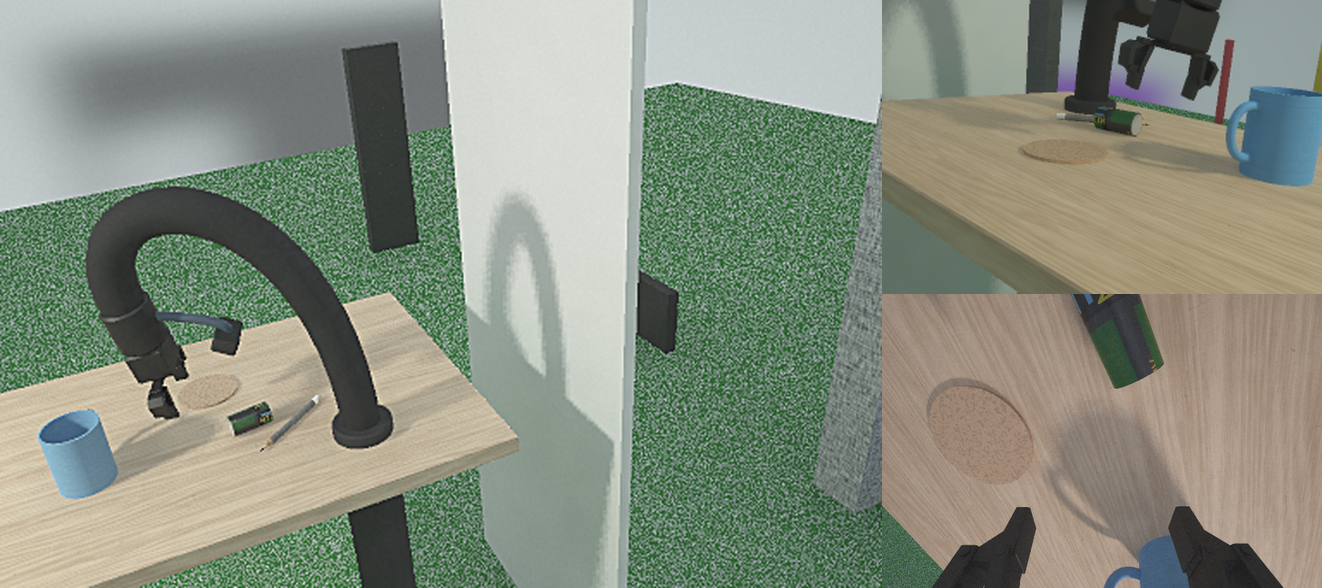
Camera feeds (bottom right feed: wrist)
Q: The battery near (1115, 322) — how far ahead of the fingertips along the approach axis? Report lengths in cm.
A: 5.1 centimetres
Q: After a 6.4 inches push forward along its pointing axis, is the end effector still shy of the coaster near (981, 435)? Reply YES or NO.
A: NO
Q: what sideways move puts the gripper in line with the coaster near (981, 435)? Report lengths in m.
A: 0.104 metres left
